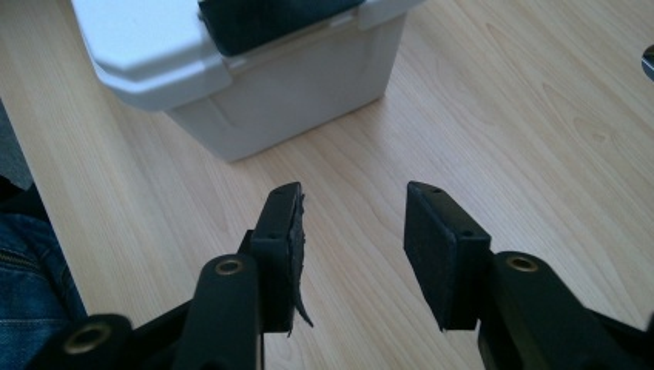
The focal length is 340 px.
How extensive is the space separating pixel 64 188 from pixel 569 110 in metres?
0.433

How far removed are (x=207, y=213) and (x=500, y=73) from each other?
277 mm

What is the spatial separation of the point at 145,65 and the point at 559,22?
0.344 m

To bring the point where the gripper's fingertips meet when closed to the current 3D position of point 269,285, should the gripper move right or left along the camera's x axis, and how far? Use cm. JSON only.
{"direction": "left", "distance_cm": 2.2}

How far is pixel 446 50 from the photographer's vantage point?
0.301 metres

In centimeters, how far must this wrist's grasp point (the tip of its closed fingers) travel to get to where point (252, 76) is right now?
10.6

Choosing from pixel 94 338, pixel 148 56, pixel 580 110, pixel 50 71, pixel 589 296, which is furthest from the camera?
pixel 50 71

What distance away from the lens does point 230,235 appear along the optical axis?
26.5cm

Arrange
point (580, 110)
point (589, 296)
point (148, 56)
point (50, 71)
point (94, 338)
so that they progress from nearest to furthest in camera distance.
point (94, 338), point (148, 56), point (589, 296), point (580, 110), point (50, 71)

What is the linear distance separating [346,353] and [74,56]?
365 mm

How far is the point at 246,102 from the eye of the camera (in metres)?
0.201

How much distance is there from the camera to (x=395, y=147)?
27.8 cm

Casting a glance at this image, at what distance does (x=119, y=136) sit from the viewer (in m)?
0.295

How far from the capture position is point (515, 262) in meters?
0.070

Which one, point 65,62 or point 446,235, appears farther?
point 65,62

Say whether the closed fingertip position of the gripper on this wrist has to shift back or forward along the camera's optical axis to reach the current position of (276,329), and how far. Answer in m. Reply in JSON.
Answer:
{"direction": "back", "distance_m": 0.033}

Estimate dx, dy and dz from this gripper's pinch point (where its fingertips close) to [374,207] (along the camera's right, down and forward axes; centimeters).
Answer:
(2.9, 1.1, 15.2)

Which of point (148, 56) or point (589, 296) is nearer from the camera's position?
point (148, 56)

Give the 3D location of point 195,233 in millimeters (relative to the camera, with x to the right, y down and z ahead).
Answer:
(-105, 39, 267)

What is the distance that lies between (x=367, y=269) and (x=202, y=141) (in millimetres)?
149

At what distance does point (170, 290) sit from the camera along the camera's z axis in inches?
10.07

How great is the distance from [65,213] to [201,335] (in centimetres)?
30.0

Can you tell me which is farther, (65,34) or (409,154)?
(65,34)

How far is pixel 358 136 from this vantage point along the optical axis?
28.2cm

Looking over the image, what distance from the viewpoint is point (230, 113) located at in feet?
0.675

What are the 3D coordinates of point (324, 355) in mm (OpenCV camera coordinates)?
(-1, 121, 237)

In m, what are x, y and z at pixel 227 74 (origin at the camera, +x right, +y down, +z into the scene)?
(-0.048, -0.054, 0.163)
